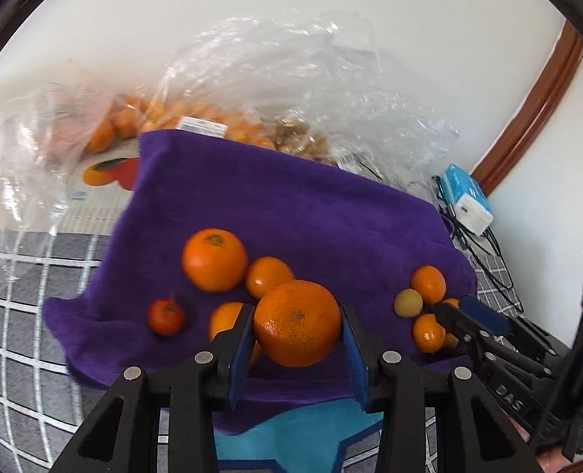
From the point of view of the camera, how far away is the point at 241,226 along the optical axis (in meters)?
0.202

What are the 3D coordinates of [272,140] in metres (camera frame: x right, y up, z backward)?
(-0.023, 0.114, -0.274)

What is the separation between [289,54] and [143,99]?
179mm

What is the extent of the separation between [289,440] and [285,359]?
8.3 centimetres

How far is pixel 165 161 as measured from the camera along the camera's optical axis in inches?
7.12

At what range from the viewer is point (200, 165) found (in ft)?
0.681

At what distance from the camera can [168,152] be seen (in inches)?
7.32

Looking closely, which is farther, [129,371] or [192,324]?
[192,324]

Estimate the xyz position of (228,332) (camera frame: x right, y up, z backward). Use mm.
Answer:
(-25, -37, -89)

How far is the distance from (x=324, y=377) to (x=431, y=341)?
0.331ft

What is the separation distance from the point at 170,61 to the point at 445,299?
1.352ft

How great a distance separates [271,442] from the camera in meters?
0.113

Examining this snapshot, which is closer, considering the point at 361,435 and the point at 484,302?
the point at 361,435

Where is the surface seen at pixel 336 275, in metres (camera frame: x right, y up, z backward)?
(0.038, -0.033, -0.205)

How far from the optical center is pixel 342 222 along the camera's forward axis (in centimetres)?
25.0

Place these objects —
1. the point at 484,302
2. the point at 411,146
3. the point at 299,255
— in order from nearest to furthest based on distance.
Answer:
the point at 299,255
the point at 484,302
the point at 411,146

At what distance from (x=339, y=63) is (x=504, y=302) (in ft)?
1.497

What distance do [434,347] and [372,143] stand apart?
261mm

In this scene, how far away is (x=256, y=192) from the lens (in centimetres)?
23.1

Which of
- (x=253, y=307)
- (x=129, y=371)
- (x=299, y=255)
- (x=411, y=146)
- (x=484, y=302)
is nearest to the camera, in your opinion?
(x=129, y=371)

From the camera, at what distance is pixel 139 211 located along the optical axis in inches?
5.75

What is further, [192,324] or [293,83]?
[293,83]

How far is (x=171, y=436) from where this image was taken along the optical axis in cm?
3.9
